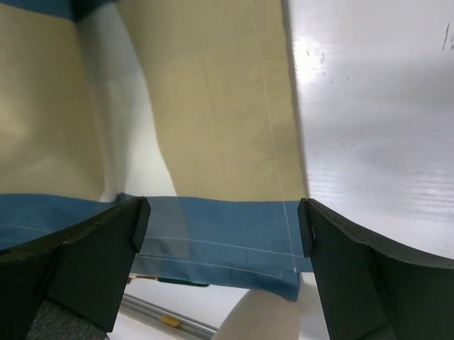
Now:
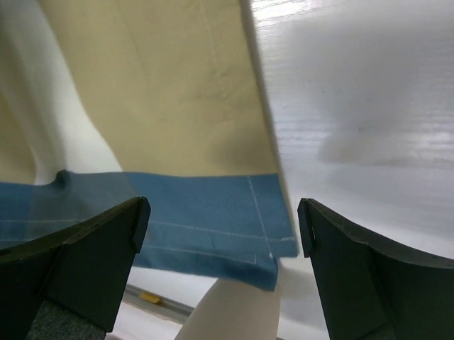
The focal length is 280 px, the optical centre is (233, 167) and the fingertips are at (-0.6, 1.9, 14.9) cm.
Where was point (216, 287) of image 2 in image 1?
[247, 296]
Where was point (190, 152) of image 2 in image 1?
[238, 182]
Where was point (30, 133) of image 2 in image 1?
[106, 162]
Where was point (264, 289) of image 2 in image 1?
[288, 299]
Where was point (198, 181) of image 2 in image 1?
[240, 205]
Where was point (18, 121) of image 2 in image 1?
[101, 152]
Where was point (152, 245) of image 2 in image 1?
[192, 261]
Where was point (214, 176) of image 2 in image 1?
[255, 201]
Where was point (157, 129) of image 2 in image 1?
[215, 164]
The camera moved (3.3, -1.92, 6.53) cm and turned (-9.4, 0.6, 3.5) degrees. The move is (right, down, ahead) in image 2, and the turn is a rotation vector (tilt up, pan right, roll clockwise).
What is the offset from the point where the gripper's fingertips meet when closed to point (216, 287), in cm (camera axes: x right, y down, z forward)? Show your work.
Match in image 1: (247, 296)
Lens distortion: small
Corrected for the turn = (247, 296) rotated by (9.4, -0.6, -3.5) degrees = (249, 243)
Parallax in y = 243 - 287 = -44 px
Pixels from centre = 243 - 167 = 76 px
Depth = (focal length * move down - pixels from centre * move ahead) / parallax = (280 * (-1.92) - 76 * 6.53) / (-44) = (-537.6 - 496.28) / (-44) = -1033.88 / (-44) = 23.5 cm
Right of the camera = (x - centre x) * depth / focal length = (216 - 233) * 23.5 / 280 = -1.4 cm
Down from the camera = (y - centre y) * depth / focal length = (287 - 167) * 23.5 / 280 = 10.1 cm
From the fingertips = (right, down, depth) - fingertips = (-1.4, 10.1, 23.5) - (-0.6, 1.9, 14.9) = (-0.8, 8.2, 8.6) cm
Between the fingers? no
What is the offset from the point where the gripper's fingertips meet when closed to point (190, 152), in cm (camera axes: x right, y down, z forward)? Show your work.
Match in image 1: (238, 182)
Lens distortion: small
Corrected for the turn = (238, 182) rotated by (9.4, -0.6, -3.5) degrees = (235, 136)
Parallax in x = 235 - 190 = 45 px
Pixels from centre = 235 - 233 = 2 px
Depth = (focal length * move right - pixels from centre * move ahead) / parallax = (280 * 3.3 - 2 * 6.53) / 45 = (924 - 13.06) / 45 = 910.94 / 45 = 20.2 cm
Right of the camera = (x - centre x) * depth / focal length = (190 - 233) * 20.2 / 280 = -3.1 cm
Down from the camera = (y - centre y) * depth / focal length = (152 - 167) * 20.2 / 280 = -1.1 cm
From the fingertips = (right, down, depth) - fingertips = (-3.1, -1.1, 20.2) - (-0.6, 1.9, 14.9) = (-2.5, -3.0, 5.3) cm
Between the fingers? no
